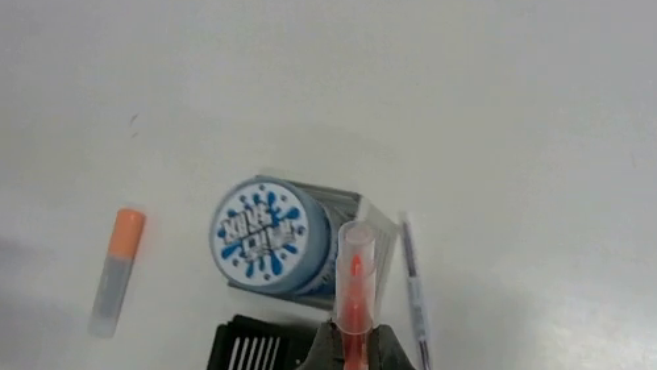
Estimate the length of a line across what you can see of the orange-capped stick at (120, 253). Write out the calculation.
Actual size ~ 12.2 cm
Opposite edges: (98, 336), (133, 209)
Apparent size = sqrt((133 - 98)**2 + (336 - 209)**2) = 132 px
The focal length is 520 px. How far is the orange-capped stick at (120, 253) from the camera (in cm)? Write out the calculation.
Distance = focal length * actual size / apparent size = 520 * 12.2 / 132 = 48.1 cm
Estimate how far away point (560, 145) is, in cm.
38.9
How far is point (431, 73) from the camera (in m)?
0.423
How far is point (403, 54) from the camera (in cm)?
43.1
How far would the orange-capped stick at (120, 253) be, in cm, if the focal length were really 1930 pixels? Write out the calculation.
Distance = focal length * actual size / apparent size = 1930 * 12.2 / 132 = 178.4 cm
